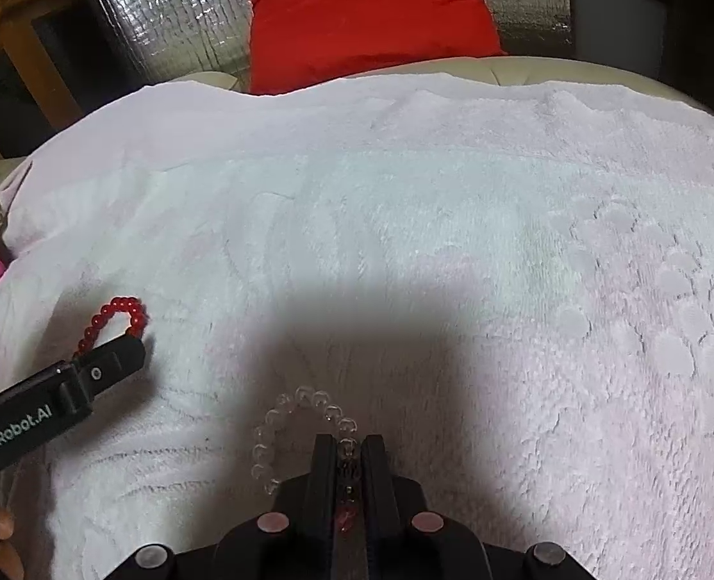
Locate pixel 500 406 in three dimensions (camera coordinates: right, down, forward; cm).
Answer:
(4.9, 3.8, 12.4)

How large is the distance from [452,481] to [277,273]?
0.13 m

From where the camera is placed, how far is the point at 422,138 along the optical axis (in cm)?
25.5

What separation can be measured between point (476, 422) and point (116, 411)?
0.16m

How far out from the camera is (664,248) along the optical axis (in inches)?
5.86

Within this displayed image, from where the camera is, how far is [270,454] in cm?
13.0

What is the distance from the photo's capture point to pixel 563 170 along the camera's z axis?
0.655 ft

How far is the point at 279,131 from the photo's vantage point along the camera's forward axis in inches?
13.22

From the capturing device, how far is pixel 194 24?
702 millimetres

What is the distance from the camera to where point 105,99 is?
75.0 cm

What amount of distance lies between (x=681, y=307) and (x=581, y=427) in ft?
0.26

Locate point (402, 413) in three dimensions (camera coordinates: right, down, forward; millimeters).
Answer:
(16, 42, 130)

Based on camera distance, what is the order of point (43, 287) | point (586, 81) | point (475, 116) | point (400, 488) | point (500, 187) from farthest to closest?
point (586, 81) → point (43, 287) → point (475, 116) → point (500, 187) → point (400, 488)

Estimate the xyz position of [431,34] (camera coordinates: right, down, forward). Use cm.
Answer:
(11.1, -38.2, 49.0)

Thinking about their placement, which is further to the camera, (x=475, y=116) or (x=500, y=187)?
(x=475, y=116)

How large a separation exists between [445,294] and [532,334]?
39 millimetres

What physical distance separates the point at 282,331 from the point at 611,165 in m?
0.21

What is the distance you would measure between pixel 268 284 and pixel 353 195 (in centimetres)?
7.4

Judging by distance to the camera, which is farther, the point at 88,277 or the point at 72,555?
the point at 88,277

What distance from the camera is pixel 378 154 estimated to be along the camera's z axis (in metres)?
0.25

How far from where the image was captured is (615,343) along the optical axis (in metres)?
0.13

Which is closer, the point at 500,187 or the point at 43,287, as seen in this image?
the point at 500,187

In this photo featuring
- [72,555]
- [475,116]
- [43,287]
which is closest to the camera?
[72,555]
